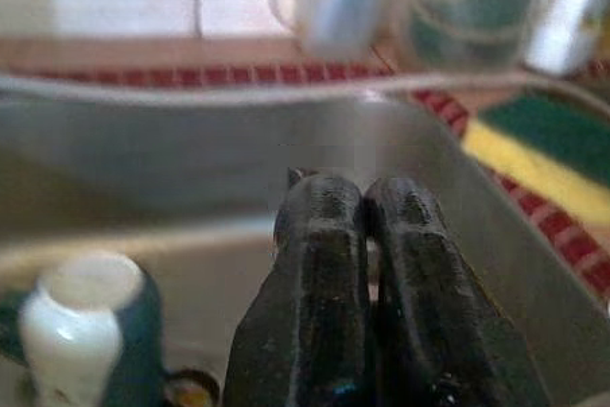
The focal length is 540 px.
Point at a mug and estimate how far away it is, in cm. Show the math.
Position in the image: (85, 332)
Edges: (33, 383), (161, 318)
Apparent span = sqrt((161 - 33)^2 + (383 - 318)^2) = 144 px
Physical span ≈ 7.9 cm
Depth = focal length * physical span / apparent span = 540 * 7.9 / 144 = 29.6 cm
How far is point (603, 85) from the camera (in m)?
0.492
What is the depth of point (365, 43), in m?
0.439
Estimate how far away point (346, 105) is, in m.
0.417
